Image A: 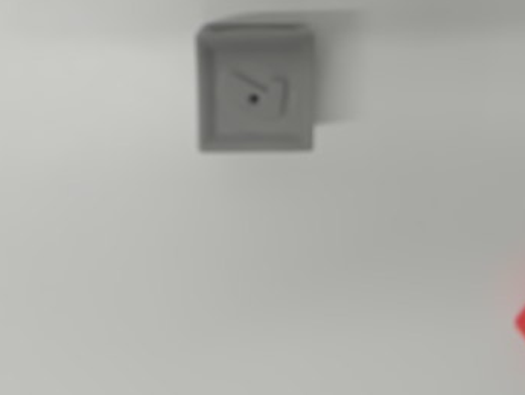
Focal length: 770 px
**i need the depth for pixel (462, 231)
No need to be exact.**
430 mm

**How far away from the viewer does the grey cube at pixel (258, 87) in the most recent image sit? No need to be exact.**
355 mm

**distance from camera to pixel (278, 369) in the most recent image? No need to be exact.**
454 mm

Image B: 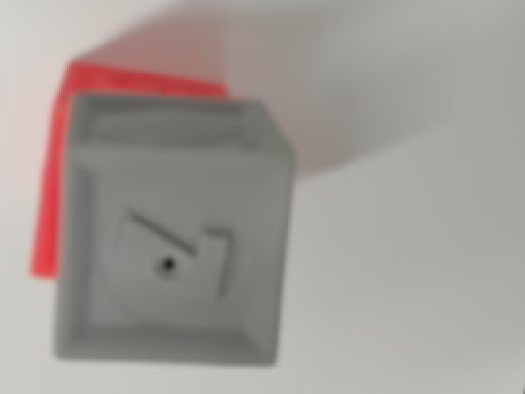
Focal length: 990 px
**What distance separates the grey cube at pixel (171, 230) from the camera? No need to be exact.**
229 mm

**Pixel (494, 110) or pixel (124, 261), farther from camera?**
Pixel (494, 110)

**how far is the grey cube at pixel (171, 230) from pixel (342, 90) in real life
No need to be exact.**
121 mm

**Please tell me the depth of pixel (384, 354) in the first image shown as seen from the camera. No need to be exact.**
451 mm

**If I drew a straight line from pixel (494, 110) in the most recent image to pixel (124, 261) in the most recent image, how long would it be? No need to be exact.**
160 mm

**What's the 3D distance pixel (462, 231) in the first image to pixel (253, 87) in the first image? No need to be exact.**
153 mm

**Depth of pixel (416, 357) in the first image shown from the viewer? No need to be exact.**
452 mm

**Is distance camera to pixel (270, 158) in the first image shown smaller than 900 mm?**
Yes

